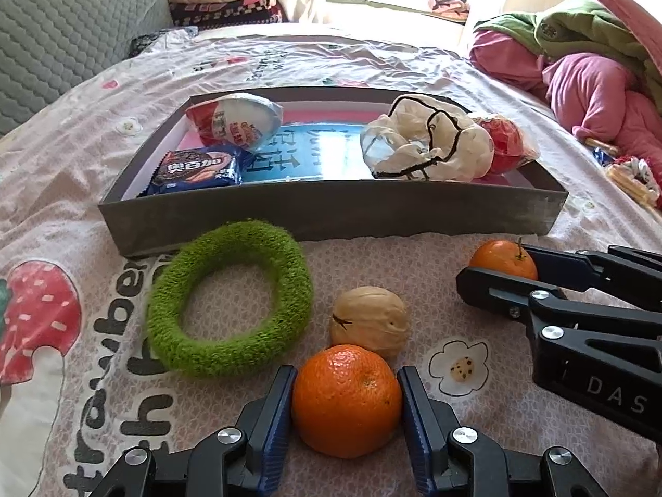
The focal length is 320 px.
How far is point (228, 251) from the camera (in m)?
0.138
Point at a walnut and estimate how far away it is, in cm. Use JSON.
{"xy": [369, 320], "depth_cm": 12.6}
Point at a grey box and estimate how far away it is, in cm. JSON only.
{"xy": [335, 218], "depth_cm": 17.0}
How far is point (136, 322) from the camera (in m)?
0.127
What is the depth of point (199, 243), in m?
0.138
